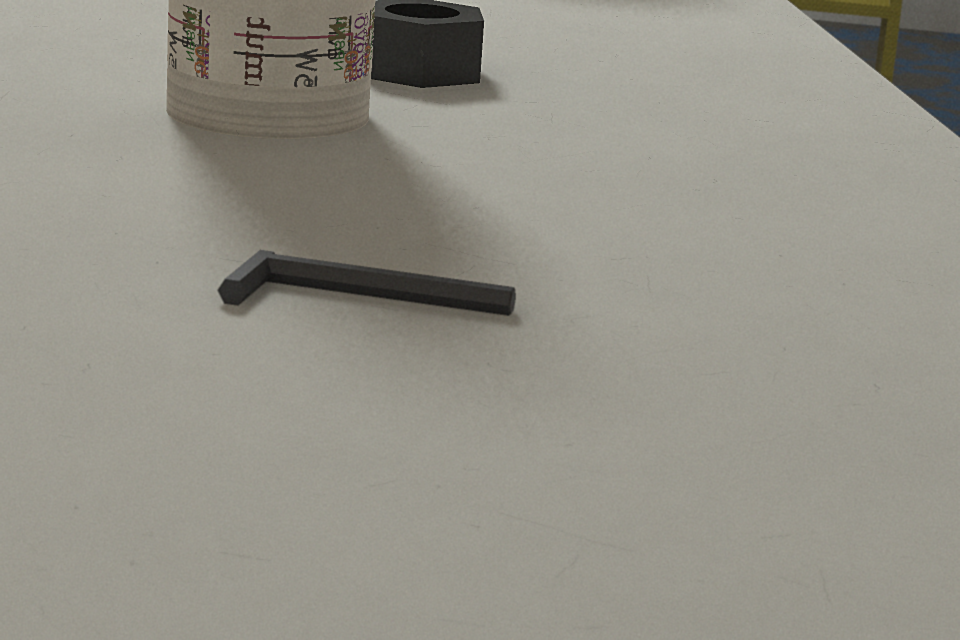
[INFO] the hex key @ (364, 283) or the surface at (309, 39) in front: hex key @ (364, 283)
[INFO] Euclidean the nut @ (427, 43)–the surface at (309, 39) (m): 0.08
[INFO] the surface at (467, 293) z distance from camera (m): 0.50
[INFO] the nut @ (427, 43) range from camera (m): 0.71
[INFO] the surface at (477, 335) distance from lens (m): 0.49
